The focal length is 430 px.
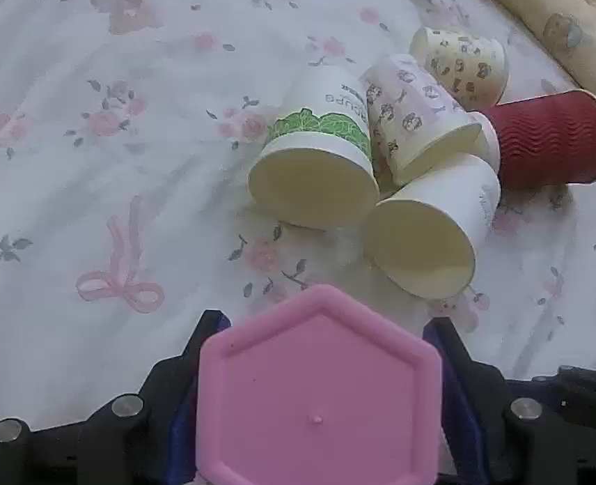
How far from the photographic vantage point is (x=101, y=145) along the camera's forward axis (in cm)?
23.3

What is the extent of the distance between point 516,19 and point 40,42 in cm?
48.6

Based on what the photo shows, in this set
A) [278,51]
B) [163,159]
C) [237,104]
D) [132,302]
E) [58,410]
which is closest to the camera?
[58,410]

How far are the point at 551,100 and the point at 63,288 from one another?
1.191 ft

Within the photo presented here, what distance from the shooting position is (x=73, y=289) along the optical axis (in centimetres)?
20.0

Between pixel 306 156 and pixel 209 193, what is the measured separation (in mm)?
71

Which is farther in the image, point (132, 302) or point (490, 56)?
point (490, 56)

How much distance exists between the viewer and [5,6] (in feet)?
0.739

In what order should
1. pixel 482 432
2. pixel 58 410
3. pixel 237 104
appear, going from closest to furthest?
pixel 482 432, pixel 58 410, pixel 237 104

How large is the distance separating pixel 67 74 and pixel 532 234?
14.46 inches

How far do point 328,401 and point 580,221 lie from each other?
361mm

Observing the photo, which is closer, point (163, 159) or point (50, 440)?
point (50, 440)

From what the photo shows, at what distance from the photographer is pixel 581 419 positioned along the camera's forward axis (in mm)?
152

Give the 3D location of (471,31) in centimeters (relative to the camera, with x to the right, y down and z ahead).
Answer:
(17.1, -20.9, 36.6)

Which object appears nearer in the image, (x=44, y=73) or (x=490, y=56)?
(x=44, y=73)

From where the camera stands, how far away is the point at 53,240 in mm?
204

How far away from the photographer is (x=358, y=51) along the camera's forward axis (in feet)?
1.080

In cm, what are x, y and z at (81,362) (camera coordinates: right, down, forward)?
(-10.9, 6.0, 18.9)

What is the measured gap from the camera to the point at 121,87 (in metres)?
0.249

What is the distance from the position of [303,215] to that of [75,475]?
0.657 ft

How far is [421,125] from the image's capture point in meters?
0.244

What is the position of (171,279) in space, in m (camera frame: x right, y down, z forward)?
(-0.068, 0.020, 0.224)

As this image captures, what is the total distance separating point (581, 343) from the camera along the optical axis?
0.931 feet
